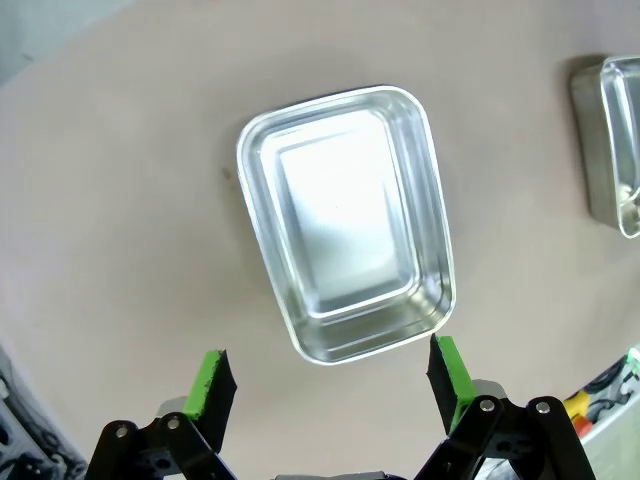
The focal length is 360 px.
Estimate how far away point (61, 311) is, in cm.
27.7
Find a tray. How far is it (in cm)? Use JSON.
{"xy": [338, 169], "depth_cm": 28.2}
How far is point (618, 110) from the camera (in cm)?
30.2
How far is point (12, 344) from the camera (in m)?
0.276
